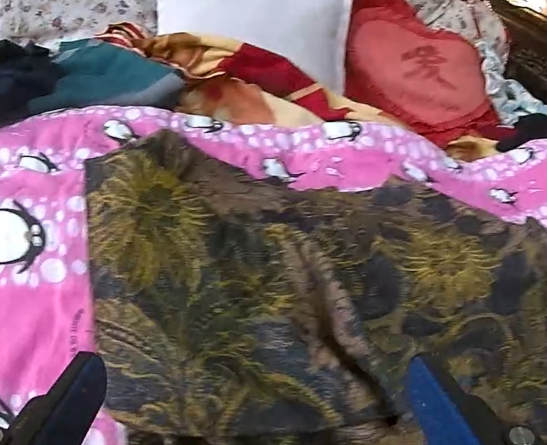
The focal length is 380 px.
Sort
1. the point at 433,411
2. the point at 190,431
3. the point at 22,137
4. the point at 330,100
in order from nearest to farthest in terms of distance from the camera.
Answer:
1. the point at 433,411
2. the point at 190,431
3. the point at 22,137
4. the point at 330,100

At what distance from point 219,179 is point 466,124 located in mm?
642

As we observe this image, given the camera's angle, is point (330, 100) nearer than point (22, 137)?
No

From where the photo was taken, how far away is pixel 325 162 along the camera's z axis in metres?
0.453

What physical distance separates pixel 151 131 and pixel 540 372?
1.516ft

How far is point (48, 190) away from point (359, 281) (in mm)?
234

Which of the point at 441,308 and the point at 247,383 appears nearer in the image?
the point at 247,383

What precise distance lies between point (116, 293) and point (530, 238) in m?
0.349

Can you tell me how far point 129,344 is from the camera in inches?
7.04

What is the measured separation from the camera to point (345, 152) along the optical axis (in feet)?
1.511

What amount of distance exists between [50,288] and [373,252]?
22.6 cm

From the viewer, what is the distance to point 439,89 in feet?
2.385

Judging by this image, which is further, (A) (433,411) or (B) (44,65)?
(B) (44,65)

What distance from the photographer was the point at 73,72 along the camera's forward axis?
0.499 metres

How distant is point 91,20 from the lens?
0.646 m

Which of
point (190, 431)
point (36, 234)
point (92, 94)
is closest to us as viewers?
point (190, 431)

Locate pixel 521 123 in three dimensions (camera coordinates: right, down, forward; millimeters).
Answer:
(560, -229, 706)

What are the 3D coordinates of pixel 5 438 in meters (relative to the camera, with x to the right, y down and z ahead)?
(-0.059, 0.047, 0.058)

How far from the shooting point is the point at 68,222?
0.229 meters

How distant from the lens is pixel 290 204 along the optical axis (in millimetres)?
290

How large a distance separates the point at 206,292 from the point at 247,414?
0.244 ft

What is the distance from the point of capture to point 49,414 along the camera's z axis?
70 mm

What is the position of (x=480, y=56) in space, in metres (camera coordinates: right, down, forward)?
(0.505, -0.408, 0.765)
